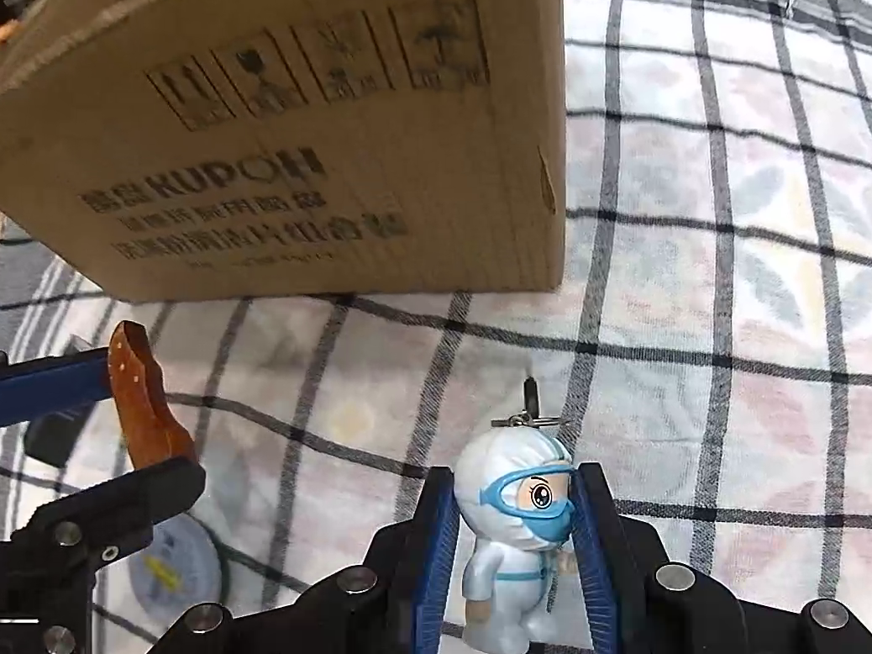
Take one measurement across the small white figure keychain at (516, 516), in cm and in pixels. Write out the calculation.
True size ≈ 2.3 cm
Endpoints: (463, 516), (572, 516)
Apparent size = 572 - 463 = 109 px
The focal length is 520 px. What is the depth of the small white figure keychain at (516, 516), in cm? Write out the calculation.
Distance = focal length * true size / apparent size = 520 * 2.3 / 109 = 11.0 cm
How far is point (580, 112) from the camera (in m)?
0.236
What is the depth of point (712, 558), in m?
0.163
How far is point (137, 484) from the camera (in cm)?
9.9
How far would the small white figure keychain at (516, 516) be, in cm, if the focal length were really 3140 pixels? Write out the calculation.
Distance = focal length * true size / apparent size = 3140 * 2.3 / 109 = 66.3 cm
